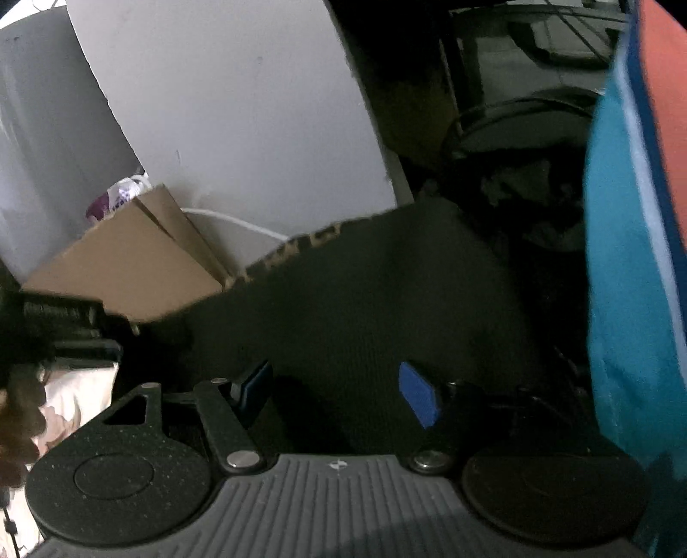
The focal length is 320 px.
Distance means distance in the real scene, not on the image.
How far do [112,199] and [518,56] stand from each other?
0.603 m

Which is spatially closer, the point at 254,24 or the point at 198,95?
the point at 254,24

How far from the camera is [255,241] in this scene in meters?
0.313

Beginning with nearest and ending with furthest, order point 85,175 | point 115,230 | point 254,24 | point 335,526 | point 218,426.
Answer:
point 335,526 < point 218,426 < point 254,24 < point 115,230 < point 85,175

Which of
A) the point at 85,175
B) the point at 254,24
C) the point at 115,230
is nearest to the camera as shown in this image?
the point at 254,24

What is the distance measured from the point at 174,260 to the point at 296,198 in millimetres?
150

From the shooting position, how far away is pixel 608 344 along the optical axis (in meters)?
0.085

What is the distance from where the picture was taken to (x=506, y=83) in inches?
12.25

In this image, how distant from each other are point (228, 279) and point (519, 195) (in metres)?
0.300

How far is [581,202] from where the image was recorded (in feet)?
0.479

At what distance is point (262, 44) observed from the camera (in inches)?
7.76

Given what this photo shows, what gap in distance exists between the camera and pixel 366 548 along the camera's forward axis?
3.7 centimetres

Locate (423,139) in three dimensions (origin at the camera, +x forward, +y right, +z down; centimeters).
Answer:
(45.8, 13.1, -24.4)

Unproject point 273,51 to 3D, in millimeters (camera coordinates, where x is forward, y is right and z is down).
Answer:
(202, -55, -196)

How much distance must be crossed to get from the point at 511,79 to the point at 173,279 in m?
0.491

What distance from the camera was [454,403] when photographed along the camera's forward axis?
8.0 centimetres

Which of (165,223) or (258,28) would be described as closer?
(258,28)

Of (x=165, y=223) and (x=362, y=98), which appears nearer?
(x=362, y=98)

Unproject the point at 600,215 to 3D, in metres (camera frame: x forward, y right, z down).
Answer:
(0.081, 0.089, -0.027)

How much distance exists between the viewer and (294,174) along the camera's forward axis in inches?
10.81

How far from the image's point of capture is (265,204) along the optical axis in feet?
0.963

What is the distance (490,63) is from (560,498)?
466mm

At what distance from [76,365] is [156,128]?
23.6 cm
